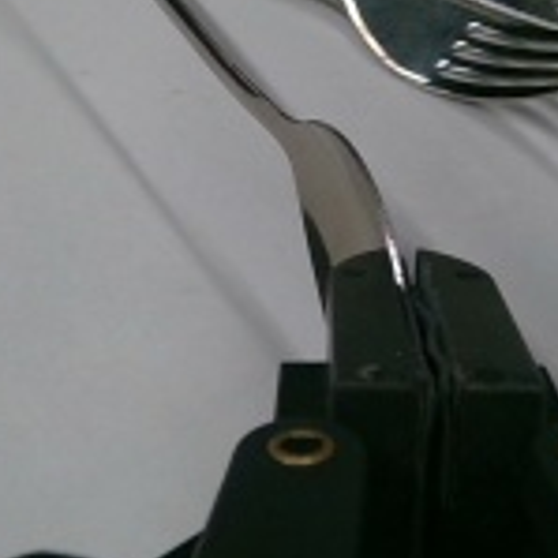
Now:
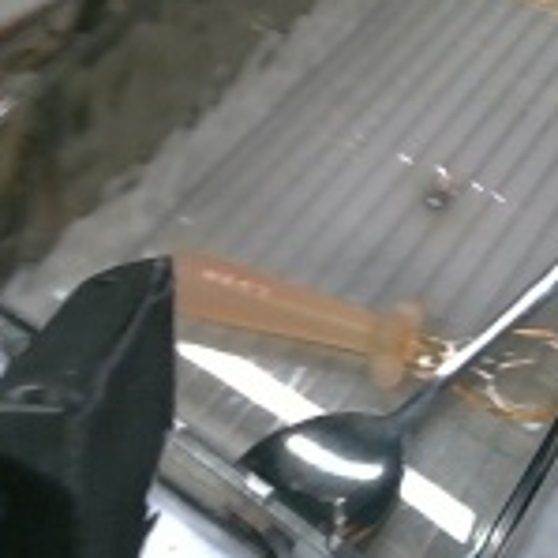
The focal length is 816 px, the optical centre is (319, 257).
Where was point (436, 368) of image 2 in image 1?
out of view
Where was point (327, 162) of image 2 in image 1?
out of view
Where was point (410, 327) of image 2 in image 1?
out of view
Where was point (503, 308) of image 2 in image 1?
out of view
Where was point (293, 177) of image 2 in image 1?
out of view
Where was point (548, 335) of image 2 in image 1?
out of view
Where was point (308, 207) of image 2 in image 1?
out of view
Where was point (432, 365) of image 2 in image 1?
out of view
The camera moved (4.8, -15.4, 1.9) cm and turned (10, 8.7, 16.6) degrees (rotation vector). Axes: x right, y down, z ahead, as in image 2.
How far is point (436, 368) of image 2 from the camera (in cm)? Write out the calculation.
Same point in image 1: out of view, so can't triangulate
Estimated depth: about 23.0 cm
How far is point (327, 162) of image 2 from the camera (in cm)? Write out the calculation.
Same point in image 1: out of view, so can't triangulate
Estimated depth: about 28.5 cm
